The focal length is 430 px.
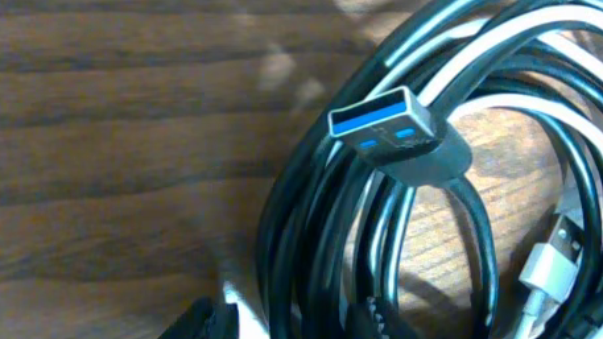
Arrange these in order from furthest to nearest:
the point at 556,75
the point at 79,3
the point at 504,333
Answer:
the point at 504,333, the point at 556,75, the point at 79,3

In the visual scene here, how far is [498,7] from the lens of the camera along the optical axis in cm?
11.1

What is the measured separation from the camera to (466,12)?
0.321 ft

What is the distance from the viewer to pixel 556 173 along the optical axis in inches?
5.44

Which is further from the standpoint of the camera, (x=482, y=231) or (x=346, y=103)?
(x=482, y=231)

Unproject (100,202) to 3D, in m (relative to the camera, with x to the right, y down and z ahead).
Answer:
(-0.040, 0.007, 0.084)

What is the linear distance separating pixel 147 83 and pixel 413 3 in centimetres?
6.6

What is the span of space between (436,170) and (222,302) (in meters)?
0.056

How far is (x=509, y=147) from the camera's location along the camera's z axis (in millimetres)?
127

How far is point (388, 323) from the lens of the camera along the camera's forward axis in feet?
0.250

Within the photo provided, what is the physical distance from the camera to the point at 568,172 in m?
0.141

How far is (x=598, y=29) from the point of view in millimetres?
108

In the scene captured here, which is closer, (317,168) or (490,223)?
(317,168)

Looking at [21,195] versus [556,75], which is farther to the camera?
[556,75]

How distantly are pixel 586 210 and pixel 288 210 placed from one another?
96mm

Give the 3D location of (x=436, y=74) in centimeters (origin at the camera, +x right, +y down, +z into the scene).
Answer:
(2.9, -2.0, 9.3)

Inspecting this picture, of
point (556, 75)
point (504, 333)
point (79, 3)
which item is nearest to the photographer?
point (79, 3)

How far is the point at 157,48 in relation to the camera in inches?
3.29

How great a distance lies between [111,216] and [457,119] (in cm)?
8.9

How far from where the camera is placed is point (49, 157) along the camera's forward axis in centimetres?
7.9

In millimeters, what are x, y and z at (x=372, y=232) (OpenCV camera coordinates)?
(17, 15, 100)

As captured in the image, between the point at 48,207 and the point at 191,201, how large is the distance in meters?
0.027
